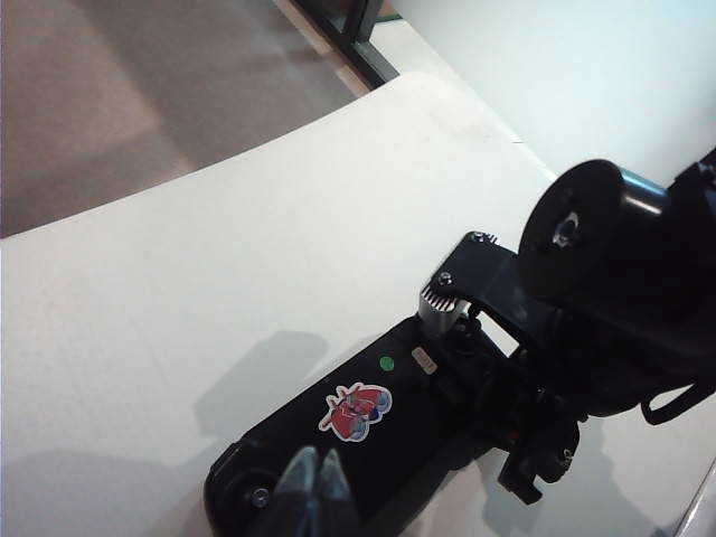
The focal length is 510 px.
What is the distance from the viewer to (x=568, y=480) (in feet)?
1.197

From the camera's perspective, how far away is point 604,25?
1.095 meters

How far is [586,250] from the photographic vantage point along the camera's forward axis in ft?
0.590

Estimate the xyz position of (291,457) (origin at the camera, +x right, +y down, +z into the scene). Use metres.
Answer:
(-0.043, 0.106, 0.287)

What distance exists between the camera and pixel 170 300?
1.126ft

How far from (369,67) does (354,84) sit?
77 millimetres

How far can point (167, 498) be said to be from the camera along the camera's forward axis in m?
0.283

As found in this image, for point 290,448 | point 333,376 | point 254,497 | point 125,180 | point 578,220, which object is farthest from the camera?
point 125,180

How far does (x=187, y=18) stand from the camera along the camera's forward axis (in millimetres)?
1698

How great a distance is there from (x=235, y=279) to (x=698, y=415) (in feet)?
1.312

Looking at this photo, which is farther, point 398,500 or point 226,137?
point 226,137

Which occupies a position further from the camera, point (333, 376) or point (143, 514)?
point (333, 376)

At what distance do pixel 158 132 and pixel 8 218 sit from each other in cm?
43.6

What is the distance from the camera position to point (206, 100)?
1.529 metres

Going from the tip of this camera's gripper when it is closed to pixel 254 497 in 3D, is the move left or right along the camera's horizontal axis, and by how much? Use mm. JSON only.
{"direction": "left", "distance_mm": 48}

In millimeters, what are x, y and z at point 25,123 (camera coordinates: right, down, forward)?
(-874, -374, 1299)

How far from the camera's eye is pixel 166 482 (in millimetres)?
287

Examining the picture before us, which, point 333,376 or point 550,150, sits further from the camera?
point 550,150

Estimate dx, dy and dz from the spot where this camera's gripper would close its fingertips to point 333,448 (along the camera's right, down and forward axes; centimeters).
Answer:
(-1.0, 6.6, 20.3)

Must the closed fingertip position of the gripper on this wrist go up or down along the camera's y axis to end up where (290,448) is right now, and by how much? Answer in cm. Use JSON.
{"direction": "down", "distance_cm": 6.4}

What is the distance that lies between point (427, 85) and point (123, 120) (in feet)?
3.696

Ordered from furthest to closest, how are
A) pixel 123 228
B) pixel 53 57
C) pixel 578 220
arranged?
1. pixel 53 57
2. pixel 123 228
3. pixel 578 220

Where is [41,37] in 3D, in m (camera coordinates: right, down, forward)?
(-0.942, -0.673, 1.467)

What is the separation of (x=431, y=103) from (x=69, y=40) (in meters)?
1.419

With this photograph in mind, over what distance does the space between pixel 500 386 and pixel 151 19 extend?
69.36 inches

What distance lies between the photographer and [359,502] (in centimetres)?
28.5

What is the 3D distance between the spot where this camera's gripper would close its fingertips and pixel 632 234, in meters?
0.131
